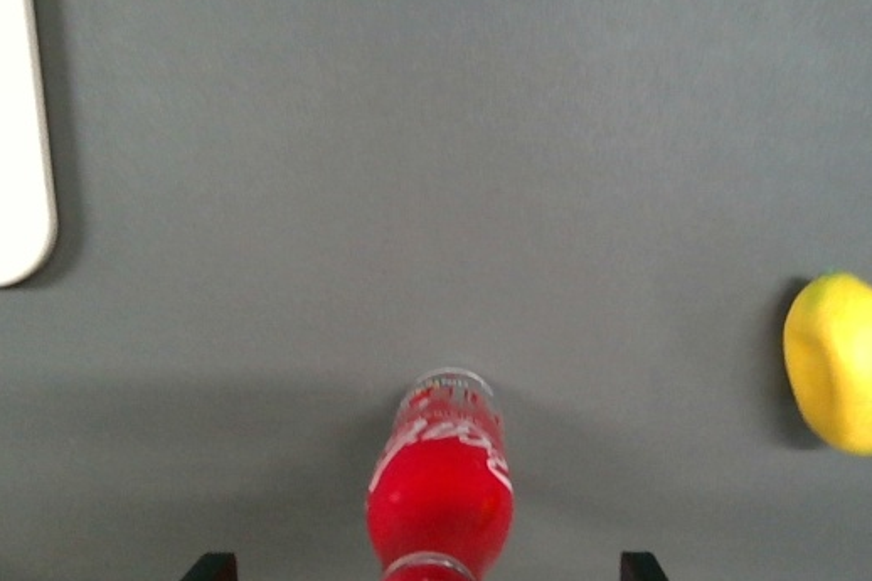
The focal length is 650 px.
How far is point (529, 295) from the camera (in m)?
0.316
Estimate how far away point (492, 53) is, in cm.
29.6
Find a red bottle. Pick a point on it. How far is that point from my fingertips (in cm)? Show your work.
Where the fingertips would meet: at (421, 565), depth ≈ 15.5 cm
Red bottle: at (438, 509), depth ≈ 18.5 cm
Forward = object depth - fingertip depth = 18.5 - 15.5 = 3.0 cm
Right of the fingertips ≈ 0.3 cm
Down from the fingertips ≈ -0.6 cm
Total distance = sqrt(forward^2 + right^2 + down^2) = sqrt(3.0^2 + 0.3^2 + (-0.6)^2) = 3.1 cm
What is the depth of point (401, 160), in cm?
30.4
